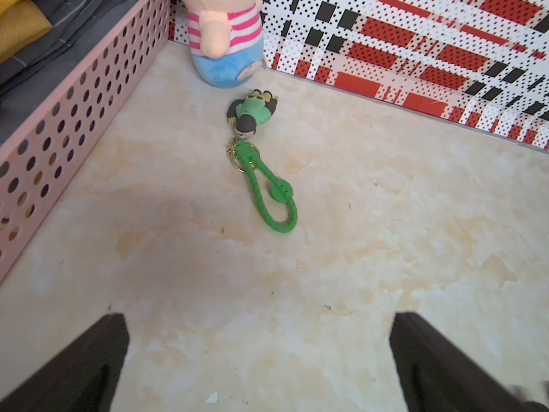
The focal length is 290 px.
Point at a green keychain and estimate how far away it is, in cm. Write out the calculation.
Position in the image: (252, 110)
Endpoints: (247, 95), (270, 227)
Size in pixels = √((270 − 247)² + (227 − 95)²) = 134 px
Real size ≈ 13.0 cm
Depth = focal length × real size / size in pixels = 290 × 13.0 / 134 = 28.1 cm
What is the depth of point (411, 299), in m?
0.250
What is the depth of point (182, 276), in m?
0.210
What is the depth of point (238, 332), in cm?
20.1
